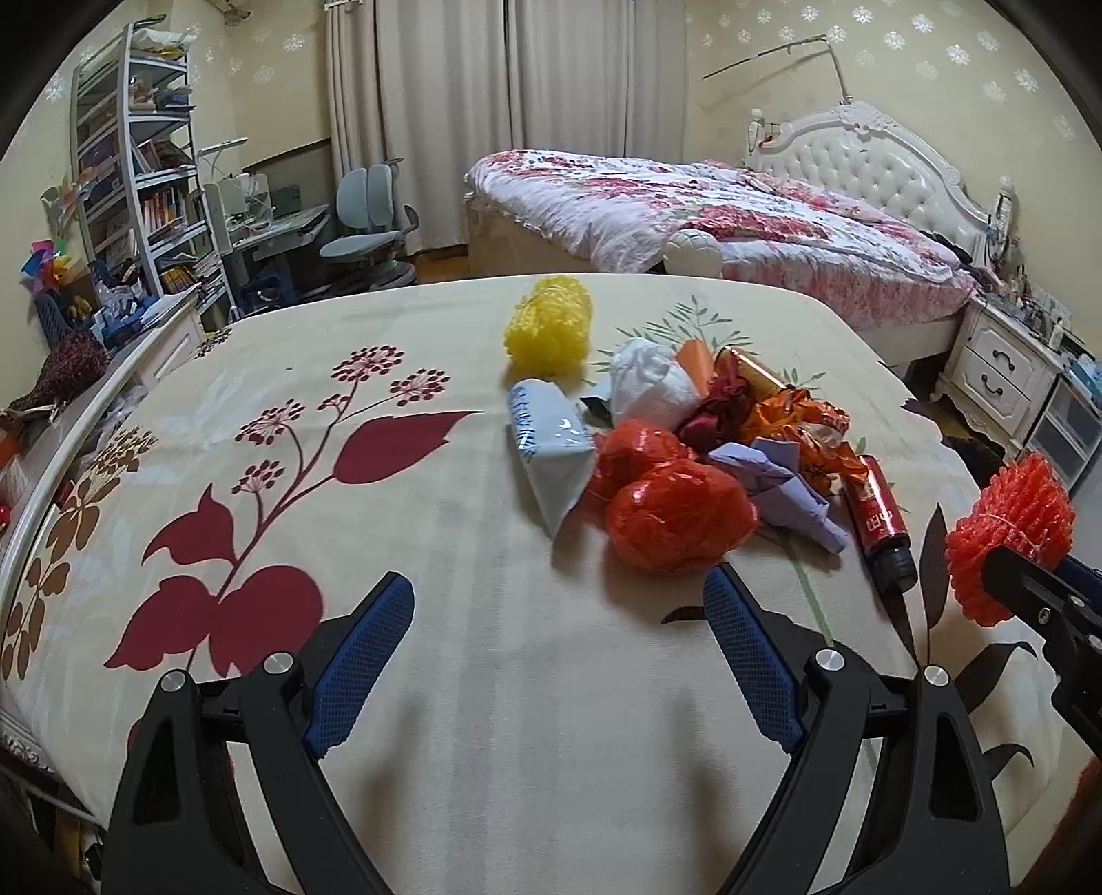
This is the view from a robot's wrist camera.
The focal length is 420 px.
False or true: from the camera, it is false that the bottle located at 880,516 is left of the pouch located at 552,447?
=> true
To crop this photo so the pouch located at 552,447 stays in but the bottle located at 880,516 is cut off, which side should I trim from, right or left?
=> right
